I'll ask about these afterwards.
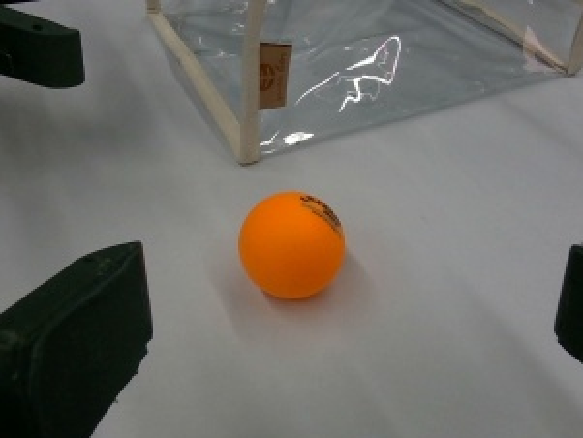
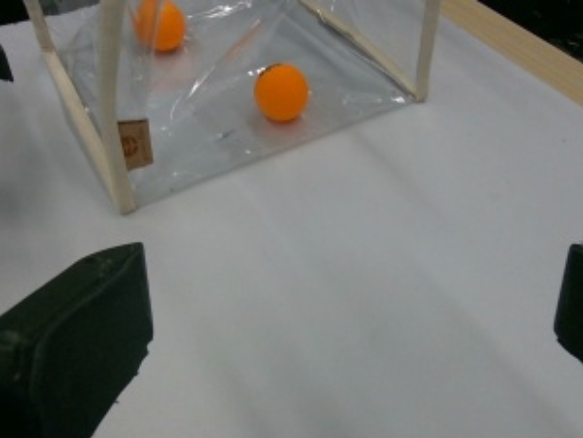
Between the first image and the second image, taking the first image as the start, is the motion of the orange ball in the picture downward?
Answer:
No.
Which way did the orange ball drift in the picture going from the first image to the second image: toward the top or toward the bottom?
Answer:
Toward the top.
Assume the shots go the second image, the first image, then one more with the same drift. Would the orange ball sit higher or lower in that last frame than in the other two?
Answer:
Lower.
